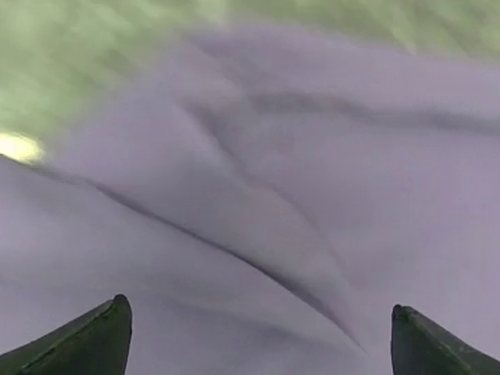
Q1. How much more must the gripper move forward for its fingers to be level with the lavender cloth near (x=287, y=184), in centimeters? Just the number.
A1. 12.3

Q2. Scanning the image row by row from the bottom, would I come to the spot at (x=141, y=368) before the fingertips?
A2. yes

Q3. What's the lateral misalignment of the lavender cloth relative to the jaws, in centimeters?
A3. right by 0.8

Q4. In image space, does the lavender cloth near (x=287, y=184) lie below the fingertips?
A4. no

